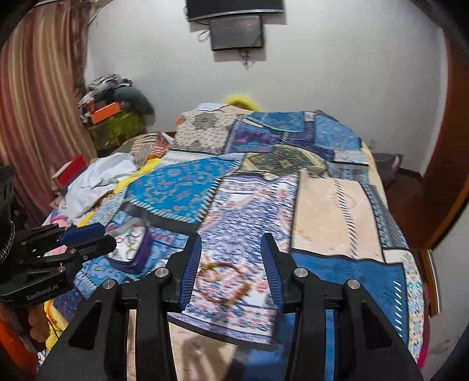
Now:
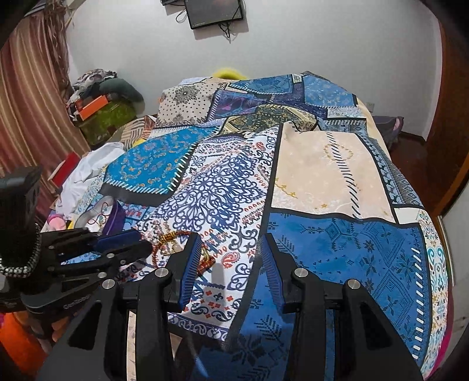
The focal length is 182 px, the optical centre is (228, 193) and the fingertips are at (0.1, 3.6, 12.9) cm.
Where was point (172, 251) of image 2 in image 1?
[214, 278]
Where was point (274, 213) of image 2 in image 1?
[294, 253]
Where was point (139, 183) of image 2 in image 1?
[165, 209]
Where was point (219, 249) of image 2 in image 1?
[254, 279]
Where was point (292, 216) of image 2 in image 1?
[308, 256]
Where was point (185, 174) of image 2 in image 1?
[211, 207]
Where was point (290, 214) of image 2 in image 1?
[306, 254]
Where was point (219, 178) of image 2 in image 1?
[251, 220]
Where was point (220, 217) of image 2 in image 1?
[254, 254]
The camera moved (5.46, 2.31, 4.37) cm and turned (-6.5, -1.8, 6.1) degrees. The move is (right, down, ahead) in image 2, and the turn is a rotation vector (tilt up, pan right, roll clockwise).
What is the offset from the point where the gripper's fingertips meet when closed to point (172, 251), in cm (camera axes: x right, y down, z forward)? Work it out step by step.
Match in image 1: (214, 278)
Lens distortion: small
Without the rotation = (214, 278) rotated by (6.5, 1.8, -6.1) degrees = (228, 255)
Disparity in x = 228 − 172 = 56 px
Pixels from centre = 228 − 228 = 0 px
Depth = (focal length × move right − pixels from centre × move ahead) ÷ disparity = (182 × 5.46 − 0 × 4.37) ÷ 56 = (993.72 − 0) ÷ 56 = 993.72 ÷ 56 = 17.7 cm
Right of the camera ≈ -5.9 cm
Down from the camera ≈ 6.0 cm
From the fingertips = (right, down, depth) − fingertips = (-5.9, 6.0, 17.7) − (0.1, 3.6, 12.9) = (-6.0, 2.4, 4.8) cm
Between the fingers? no
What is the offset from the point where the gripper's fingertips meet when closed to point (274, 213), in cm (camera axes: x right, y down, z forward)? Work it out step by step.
Match in image 1: (294, 253)
Lens distortion: too large to triangulate
Estimated depth ≈ 17.5 cm
Right of the camera = (x − centre x) × depth ÷ focal length = (274 − 228) × 17.5 ÷ 182 = 4.4 cm
Down from the camera = (y − centre y) × depth ÷ focal length = (213 − 193) × 17.5 ÷ 182 = 1.9 cm
From the fingertips = (right, down, depth) − fingertips = (4.4, 1.9, 17.5) − (0.1, 3.6, 12.9) = (4.3, -1.7, 4.6) cm
Between the fingers? no
